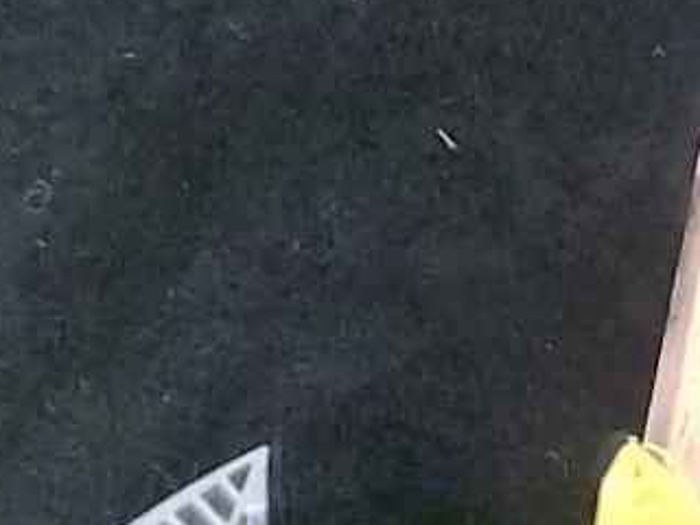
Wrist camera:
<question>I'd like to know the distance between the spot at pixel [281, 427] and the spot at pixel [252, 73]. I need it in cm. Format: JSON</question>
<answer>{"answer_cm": 5.6}</answer>
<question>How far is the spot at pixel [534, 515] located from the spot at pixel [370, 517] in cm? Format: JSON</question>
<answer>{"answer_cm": 2.5}</answer>
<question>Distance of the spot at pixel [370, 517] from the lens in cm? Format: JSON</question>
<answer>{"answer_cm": 14.9}</answer>
